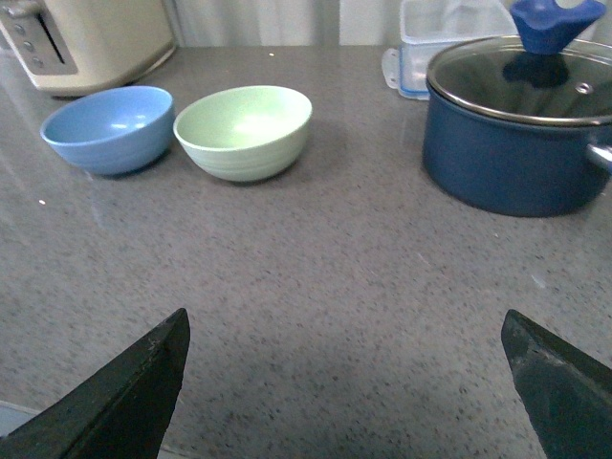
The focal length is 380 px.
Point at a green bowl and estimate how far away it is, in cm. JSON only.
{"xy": [243, 134], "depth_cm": 41.3}
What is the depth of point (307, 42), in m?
0.677
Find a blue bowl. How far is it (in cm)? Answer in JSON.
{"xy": [107, 145], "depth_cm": 35.0}
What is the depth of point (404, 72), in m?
0.464
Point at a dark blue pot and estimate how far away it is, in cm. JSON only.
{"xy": [509, 167], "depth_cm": 27.3}
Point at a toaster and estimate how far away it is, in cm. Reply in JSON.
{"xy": [75, 47], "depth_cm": 50.8}
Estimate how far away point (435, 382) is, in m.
0.211
